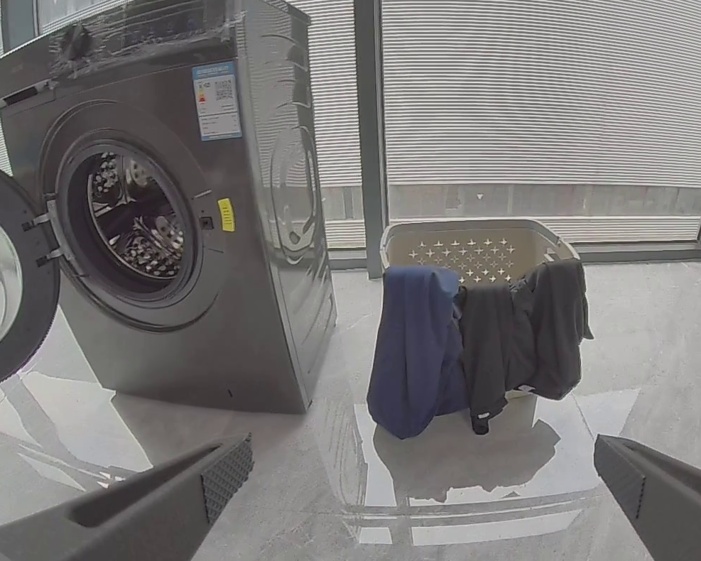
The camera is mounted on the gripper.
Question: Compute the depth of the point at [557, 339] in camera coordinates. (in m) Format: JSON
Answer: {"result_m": 0.604}

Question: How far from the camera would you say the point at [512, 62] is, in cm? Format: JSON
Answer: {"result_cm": 104.0}

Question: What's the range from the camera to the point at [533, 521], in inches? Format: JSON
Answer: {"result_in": 20.7}

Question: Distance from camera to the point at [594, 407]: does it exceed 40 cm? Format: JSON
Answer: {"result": true}

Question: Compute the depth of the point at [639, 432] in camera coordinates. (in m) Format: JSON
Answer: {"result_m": 0.616}

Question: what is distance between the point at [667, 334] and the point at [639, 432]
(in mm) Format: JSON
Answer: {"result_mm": 434}

